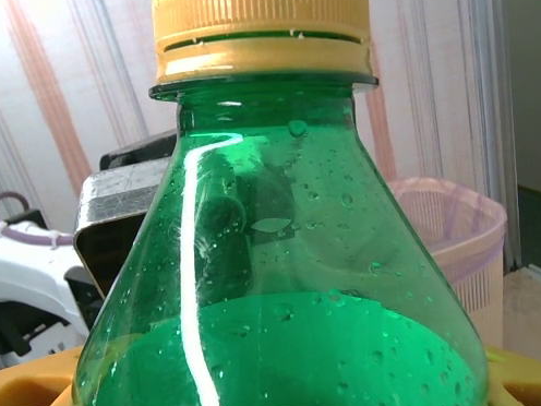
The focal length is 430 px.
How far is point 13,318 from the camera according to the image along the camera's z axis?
16.55 inches

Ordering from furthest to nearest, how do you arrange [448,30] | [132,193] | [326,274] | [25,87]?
1. [448,30]
2. [25,87]
3. [132,193]
4. [326,274]

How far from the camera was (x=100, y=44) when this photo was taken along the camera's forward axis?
655 mm

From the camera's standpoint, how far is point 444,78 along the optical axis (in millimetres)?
800

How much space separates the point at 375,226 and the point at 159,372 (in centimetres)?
3.4

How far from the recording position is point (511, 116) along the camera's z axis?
82.7cm

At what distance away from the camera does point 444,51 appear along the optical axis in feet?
2.579

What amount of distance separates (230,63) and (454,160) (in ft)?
2.887

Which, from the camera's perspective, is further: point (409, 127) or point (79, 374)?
point (409, 127)

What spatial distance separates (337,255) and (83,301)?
26.5cm

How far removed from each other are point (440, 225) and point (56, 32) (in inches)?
25.57

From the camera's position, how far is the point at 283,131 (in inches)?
2.47

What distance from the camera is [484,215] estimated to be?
1.813 ft

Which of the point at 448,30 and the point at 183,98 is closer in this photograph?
the point at 183,98

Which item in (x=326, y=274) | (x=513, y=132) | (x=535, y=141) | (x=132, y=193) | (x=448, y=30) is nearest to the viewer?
(x=326, y=274)

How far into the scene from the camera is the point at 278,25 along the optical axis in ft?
0.197

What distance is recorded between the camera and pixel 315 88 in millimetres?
63

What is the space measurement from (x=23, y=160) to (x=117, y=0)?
28.3cm

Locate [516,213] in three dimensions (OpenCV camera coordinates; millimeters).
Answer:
(523, 22, 888)

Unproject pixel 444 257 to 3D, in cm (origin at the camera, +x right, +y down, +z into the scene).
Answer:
(18.9, 5.9, 45.9)

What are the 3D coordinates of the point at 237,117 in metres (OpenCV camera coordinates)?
(-0.005, -0.013, 0.063)

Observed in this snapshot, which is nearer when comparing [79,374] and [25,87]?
[79,374]

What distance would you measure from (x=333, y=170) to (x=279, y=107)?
0.012 meters
